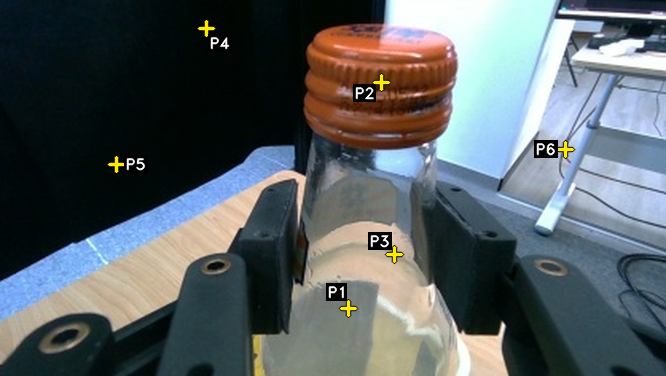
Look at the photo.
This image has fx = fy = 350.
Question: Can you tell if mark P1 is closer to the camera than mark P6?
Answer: Yes

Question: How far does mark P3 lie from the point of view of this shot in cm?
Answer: 8 cm

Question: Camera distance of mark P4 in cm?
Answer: 125 cm

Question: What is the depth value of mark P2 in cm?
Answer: 6 cm

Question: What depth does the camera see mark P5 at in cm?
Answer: 118 cm

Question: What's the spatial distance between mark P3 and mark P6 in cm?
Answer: 250 cm

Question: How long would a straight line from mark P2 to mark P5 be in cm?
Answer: 134 cm

